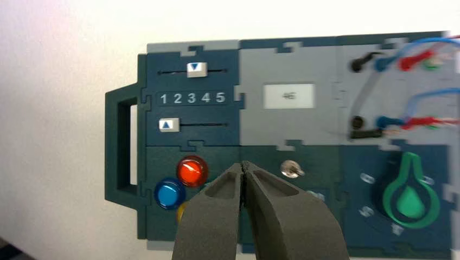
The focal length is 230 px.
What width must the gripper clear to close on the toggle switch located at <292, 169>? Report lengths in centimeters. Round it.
2
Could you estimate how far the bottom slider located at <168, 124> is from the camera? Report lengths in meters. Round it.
0.23
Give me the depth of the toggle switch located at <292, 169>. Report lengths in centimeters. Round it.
23
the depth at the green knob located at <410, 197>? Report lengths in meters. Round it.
0.20
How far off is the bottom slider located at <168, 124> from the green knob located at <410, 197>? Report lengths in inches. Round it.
9
